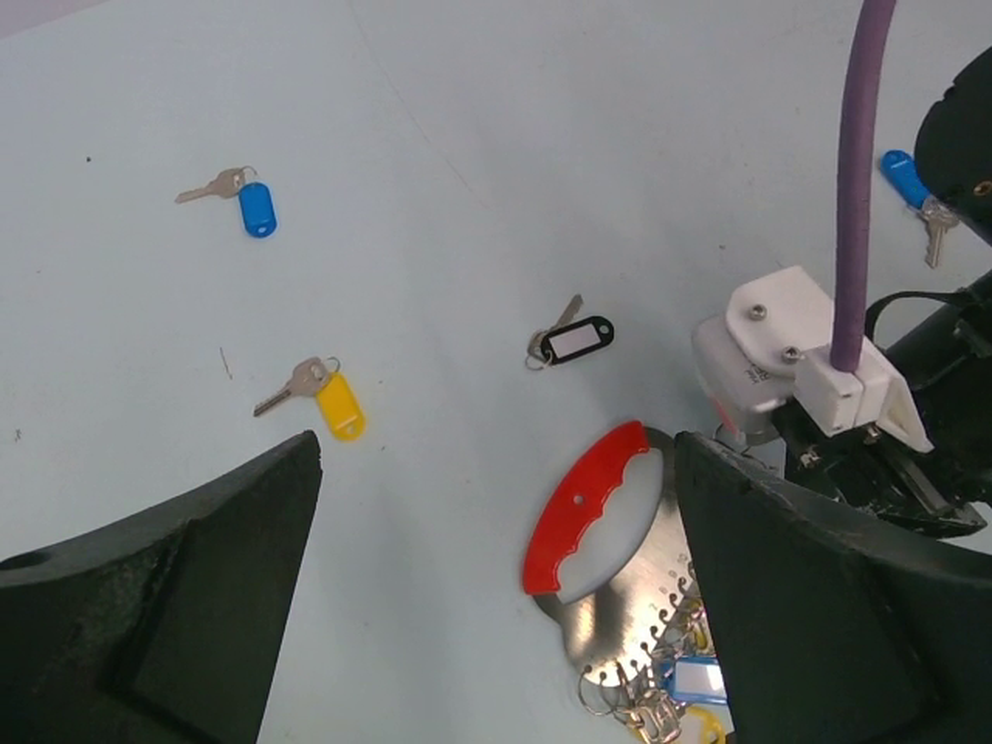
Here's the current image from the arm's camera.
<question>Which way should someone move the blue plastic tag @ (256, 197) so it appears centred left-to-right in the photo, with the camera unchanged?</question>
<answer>right</answer>
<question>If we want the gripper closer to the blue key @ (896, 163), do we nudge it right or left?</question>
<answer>right</answer>
